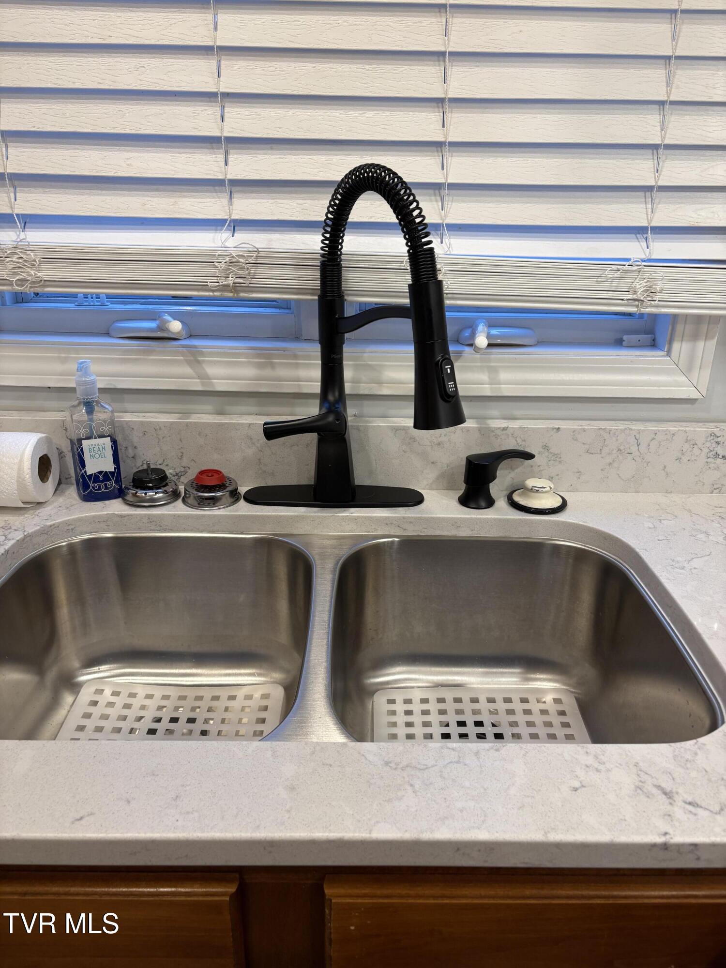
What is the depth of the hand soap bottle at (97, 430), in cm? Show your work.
Edges: (82, 360), (100, 500)
Actual size ~ 20.0 cm
Size in pixels = sqrt((100 - 82)**2 + (500 - 360)**2) = 141 px
Focal length ~ 730 px
Depth = focal length * actual size / size in pixels = 730 * 20.0 / 141 = 103.5 cm
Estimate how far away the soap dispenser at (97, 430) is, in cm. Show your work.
Edges: (82, 360), (100, 501)
Actual size ~ 20.0 cm
Size in pixels = sqrt((100 - 82)**2 + (501 - 360)**2) = 142 px
Depth = focal length * actual size / size in pixels = 730 * 20.0 / 142 = 102.8 cm
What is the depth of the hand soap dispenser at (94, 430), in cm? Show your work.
Edges: (82, 359), (100, 500)
Actual size ~ 20.0 cm
Size in pixels = sqrt((100 - 82)**2 + (500 - 359)**2) = 142 px
Depth = focal length * actual size / size in pixels = 730 * 20.0 / 142 = 102.8 cm
